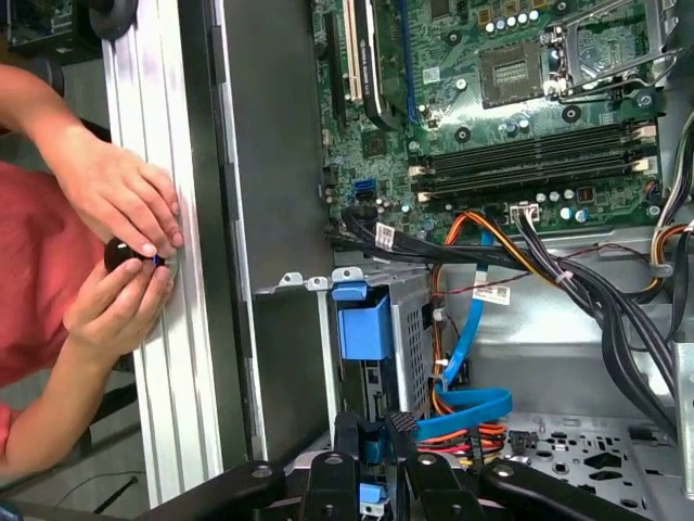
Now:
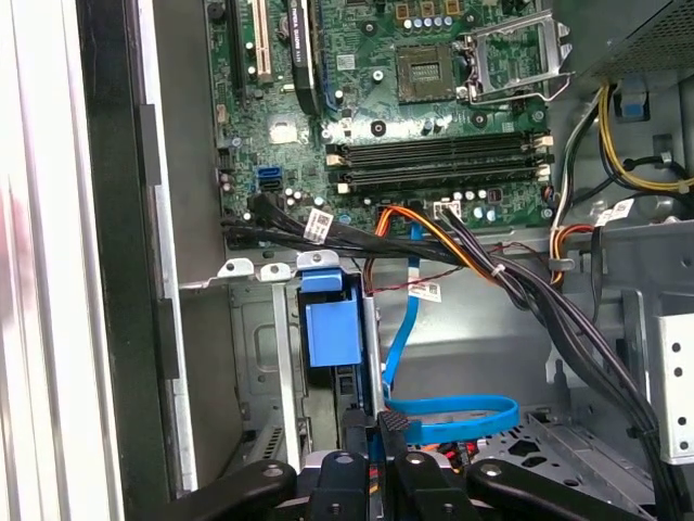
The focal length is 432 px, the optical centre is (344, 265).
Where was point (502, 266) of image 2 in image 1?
[569, 273]
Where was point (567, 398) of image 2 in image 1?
hidden
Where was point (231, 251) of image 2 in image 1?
[337, 252]
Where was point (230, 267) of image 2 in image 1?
[287, 279]
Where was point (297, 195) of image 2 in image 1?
[386, 204]
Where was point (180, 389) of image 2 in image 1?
[253, 365]
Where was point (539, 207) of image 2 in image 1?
[644, 204]
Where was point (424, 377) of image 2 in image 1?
[513, 375]
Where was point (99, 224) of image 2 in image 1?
[201, 249]
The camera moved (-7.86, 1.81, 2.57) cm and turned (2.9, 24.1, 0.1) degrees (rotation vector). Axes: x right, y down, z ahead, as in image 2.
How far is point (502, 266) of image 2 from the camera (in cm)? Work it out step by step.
Match in image 1: (569, 273)
Lens distortion: small
With the camera's turn undone = (569, 273) rotated by (-2.9, -24.1, -0.1) degrees = (370, 293)
Disparity in x = 370 - 502 = -132 px
Pixels from centre = 370 - 344 = 26 px
Depth = (focal length × move right - pixels from centre × move ahead) / disparity = (432 × (-7.86) - 26 × 2.57) / (-132) = (-3395.52 - 66.82) / (-132) = -3462.34 / (-132) = 26.2 cm
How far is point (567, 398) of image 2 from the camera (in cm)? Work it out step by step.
Match in image 1: hidden, so can't triangulate
Depth ≈ 33.3 cm
